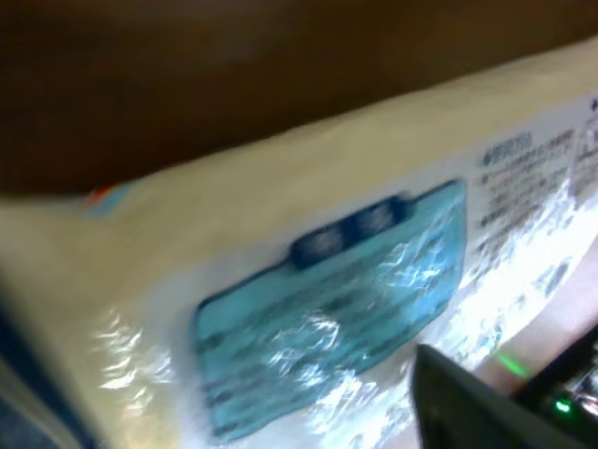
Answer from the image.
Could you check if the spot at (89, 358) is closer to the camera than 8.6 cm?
Yes.
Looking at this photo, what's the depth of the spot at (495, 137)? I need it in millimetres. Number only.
83
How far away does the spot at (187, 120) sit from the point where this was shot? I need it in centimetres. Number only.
7.0
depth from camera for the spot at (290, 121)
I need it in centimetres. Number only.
8.4
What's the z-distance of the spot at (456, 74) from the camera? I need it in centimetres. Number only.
10.8
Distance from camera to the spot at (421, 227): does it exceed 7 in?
No.
